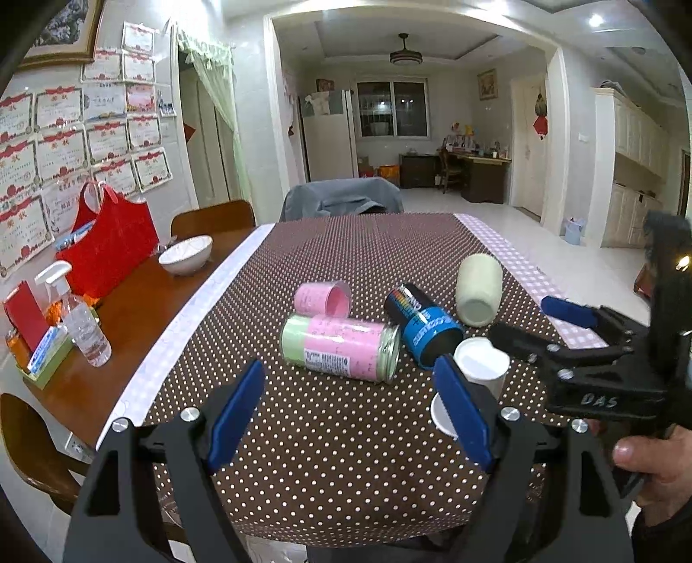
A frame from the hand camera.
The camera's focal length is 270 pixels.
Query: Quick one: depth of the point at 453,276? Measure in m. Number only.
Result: 0.48
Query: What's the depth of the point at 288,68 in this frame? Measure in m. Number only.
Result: 2.29
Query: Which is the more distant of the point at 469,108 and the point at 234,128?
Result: point at 469,108
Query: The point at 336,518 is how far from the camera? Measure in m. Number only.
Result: 0.16
